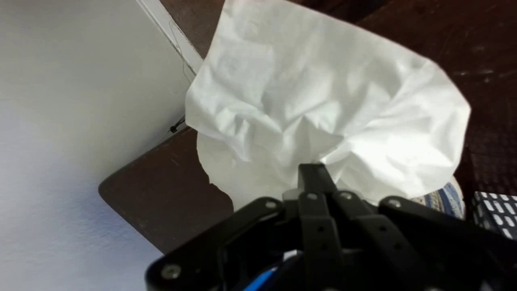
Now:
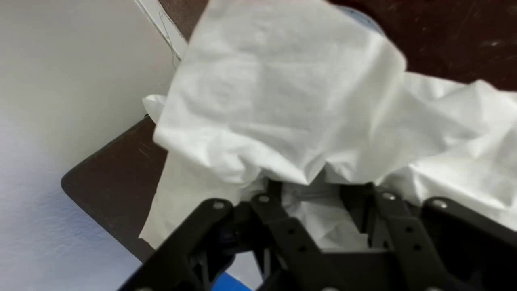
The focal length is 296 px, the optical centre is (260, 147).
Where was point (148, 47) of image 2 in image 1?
[160, 57]
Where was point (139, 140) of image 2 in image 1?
[171, 151]
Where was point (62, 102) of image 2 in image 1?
[86, 113]
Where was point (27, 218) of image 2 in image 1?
[61, 221]
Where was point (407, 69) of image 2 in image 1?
hidden
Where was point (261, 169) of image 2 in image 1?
moved
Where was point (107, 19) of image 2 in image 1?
[122, 33]
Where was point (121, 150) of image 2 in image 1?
[155, 160]
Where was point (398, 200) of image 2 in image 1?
on the gripper
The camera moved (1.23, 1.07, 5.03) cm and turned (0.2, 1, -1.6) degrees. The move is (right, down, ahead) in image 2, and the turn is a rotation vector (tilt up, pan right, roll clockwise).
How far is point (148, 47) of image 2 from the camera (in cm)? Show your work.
Same point in image 1: (160, 57)
Lens distortion: small
Corrected for the turn = (160, 57) rotated by (-0.2, -1, 1.6) degrees = (157, 55)
Shift in x = 157 - 148 = 9 px, too small to triangulate
Depth by eye ≈ 100.4 cm
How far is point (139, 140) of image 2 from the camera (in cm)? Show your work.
Same point in image 1: (171, 151)
Lens distortion: small
Corrected for the turn = (171, 151) rotated by (-0.2, -1, 1.6) degrees = (165, 149)
Shift in x = 165 - 139 = 26 px
Pixels from centre = 165 - 260 = -95 px
Depth = (focal length × move right - pixels from centre × move ahead) / shift = (296 × 1.23 - (-95) × 5.03) / 26 = (364.08 - (-477.85)) / 26 = 841.93 / 26 = 32.4 cm
